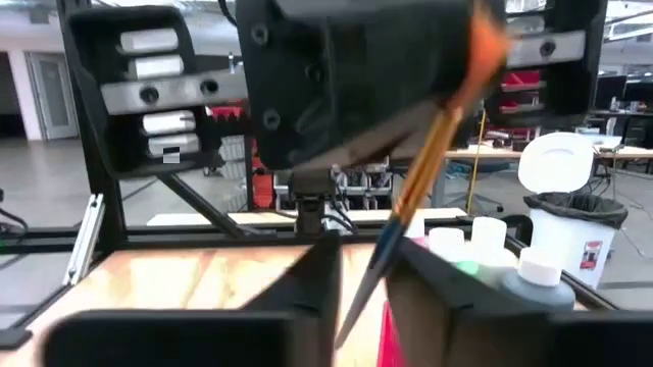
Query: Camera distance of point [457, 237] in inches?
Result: 11 inches
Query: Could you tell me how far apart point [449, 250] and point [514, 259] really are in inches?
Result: 2 inches
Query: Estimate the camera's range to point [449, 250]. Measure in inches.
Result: 10 inches
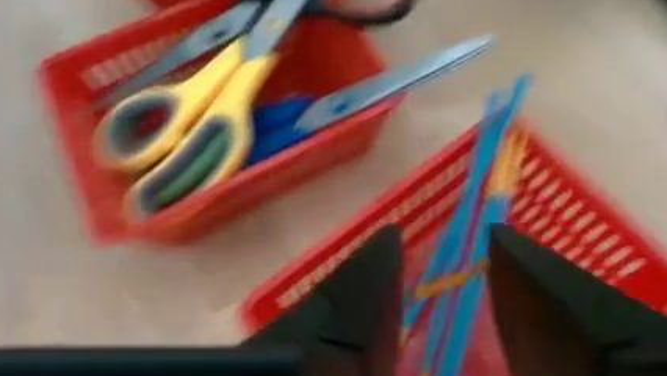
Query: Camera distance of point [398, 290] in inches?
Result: 3 inches
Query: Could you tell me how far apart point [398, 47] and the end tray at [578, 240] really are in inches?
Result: 7 inches
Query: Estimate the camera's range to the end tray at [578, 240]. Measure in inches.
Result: 9 inches
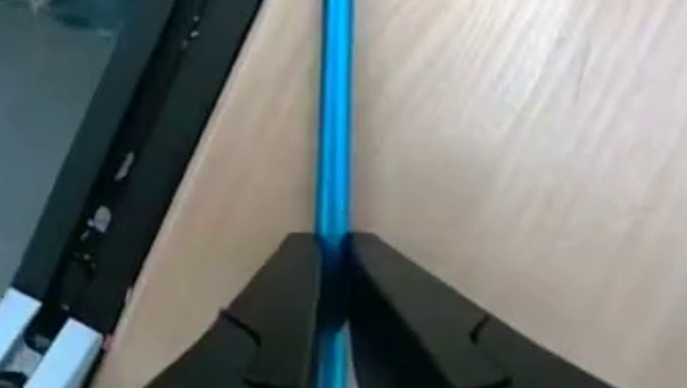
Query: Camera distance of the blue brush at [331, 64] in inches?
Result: 4 inches
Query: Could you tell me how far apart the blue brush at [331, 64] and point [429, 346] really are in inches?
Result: 2 inches
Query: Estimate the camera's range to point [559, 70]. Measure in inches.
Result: 4 inches
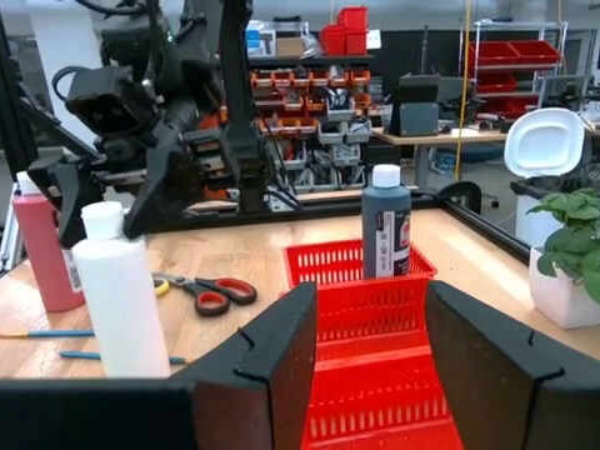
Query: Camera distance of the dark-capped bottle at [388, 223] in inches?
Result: 15 inches
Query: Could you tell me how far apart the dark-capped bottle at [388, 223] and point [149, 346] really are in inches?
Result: 9 inches
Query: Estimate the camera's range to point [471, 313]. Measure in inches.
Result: 3 inches
